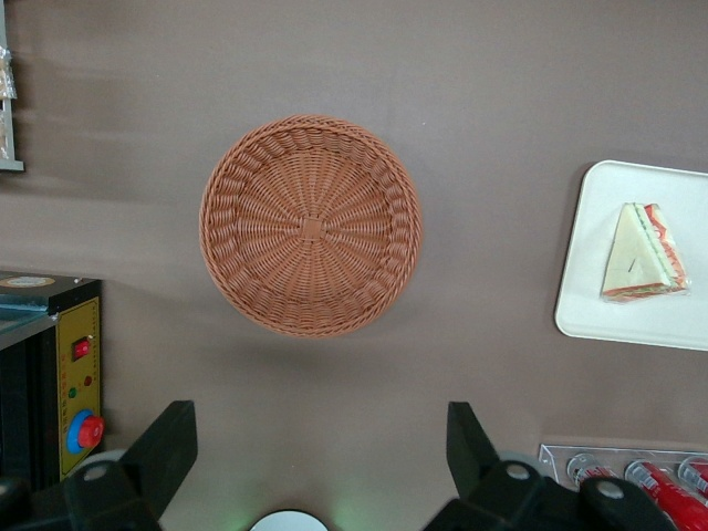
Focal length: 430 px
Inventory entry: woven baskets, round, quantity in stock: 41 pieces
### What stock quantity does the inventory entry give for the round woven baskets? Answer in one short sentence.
The entry lists 41 pieces in stock.

### I want to know how far the tray at pixel [597, 310] is from the camera. Reply in plain English.
Approximately 657mm.

### Is the worktop at pixel [499, 65] nearer than 1000mm to the camera or not?
yes

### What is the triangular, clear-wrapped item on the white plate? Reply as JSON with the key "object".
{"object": "sandwich"}

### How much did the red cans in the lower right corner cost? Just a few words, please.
Can't tell from the photo.

### What distance separates the basket at pixel [312, 225] from the camera? Reply in plain English.
Estimated at 605mm.

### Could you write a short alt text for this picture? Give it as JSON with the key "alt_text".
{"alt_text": "Overhead view of a grey surface with a round woven basket, food on a white plate, red cans and a black-and-yellow machine."}

